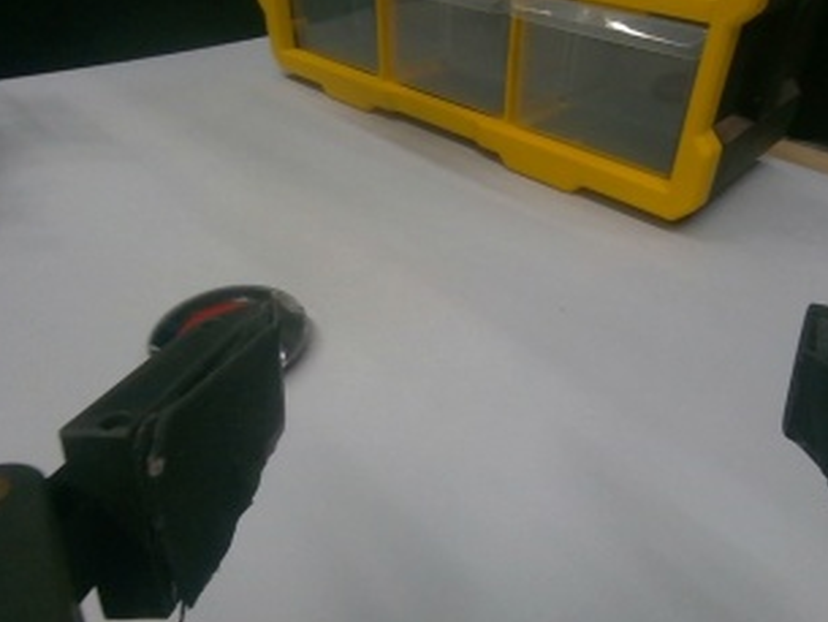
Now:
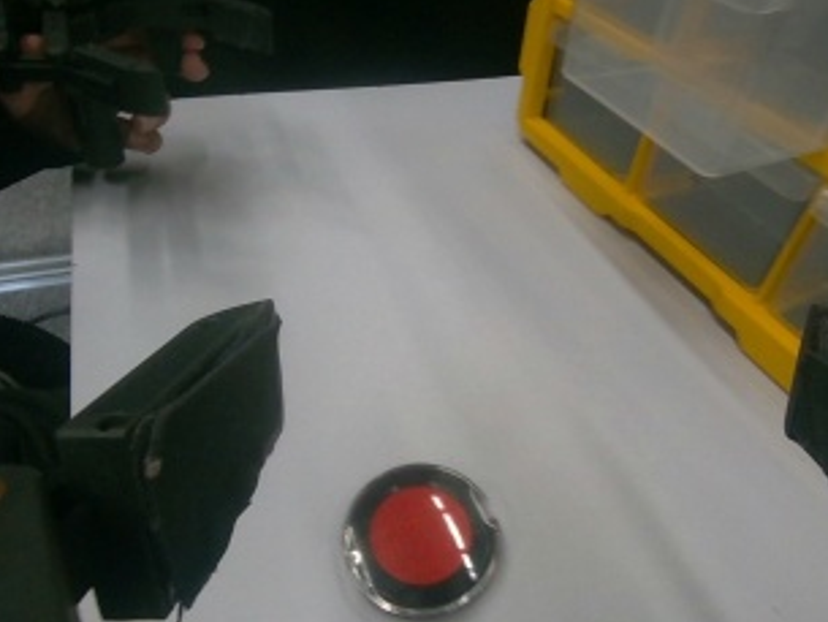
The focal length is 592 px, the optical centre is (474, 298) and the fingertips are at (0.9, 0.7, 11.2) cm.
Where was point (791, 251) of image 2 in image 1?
[514, 62]
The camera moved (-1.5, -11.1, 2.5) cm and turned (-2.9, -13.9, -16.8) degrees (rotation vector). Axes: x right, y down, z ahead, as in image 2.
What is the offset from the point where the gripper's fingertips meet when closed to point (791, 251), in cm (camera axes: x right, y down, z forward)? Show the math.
Same point in image 1: (514, 62)
Lens distortion: small
Without the rotation = (514, 62) rotated by (2.9, 13.9, 16.8) degrees = (743, 56)
Shift in y = 56 − 251 = -195 px
Pixels from centre = 56 − 298 = -242 px
Depth = (focal length × move down − pixels from centre × move ahead) / shift = (592 × (-11.1) − (-242) × 2.5) / (-195) = (-6571.2 − (-605)) / (-195) = -5966.2 / (-195) = 30.6 cm
Right of the camera = (x − centre x) × depth / focal length = (791 − 474) × 30.6 / 592 = 16.4 cm
Down from the camera = (y − centre y) × depth / focal length = (251 − 298) × 30.6 / 592 = -2.4 cm
From the fingertips = (right, down, depth) − fingertips = (16.4, -2.4, 30.6) − (0.9, 0.7, 11.2) = (15.5, -3.1, 19.4) cm
Would closing now pinch that exact spot? no
